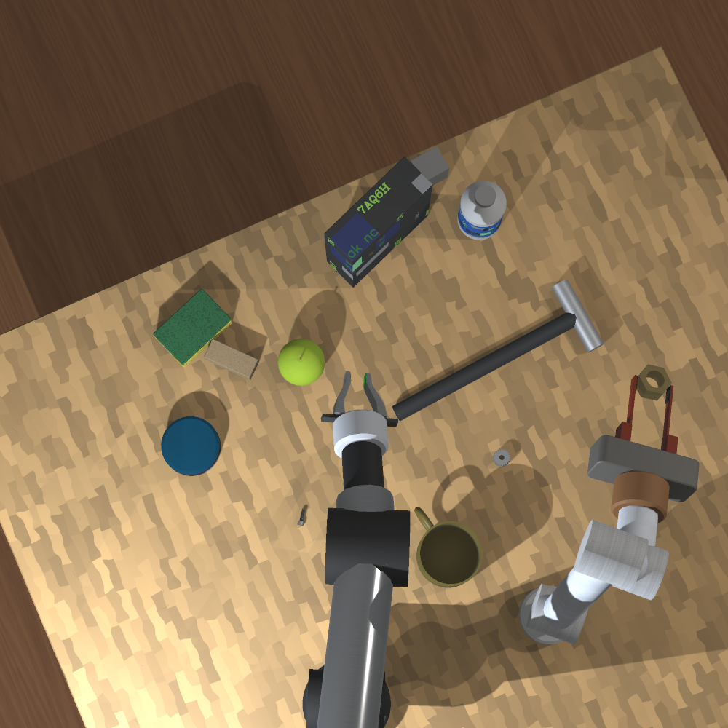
Say the depth of the can near (191,445). (in m) A rough figure will do. -> Looks like 2.6 metres.
Depth reading at the mug near (448,552), in m? A rough figure will do. -> Depth: 2.6 metres.
The surface at (279,220) or the surface at (353,571), which one's closer? -> Should be the surface at (353,571).
Report the depth value at the block near (432,165). (in m) A rough figure will do. -> The block near (432,165) sits about 2.7 metres away.
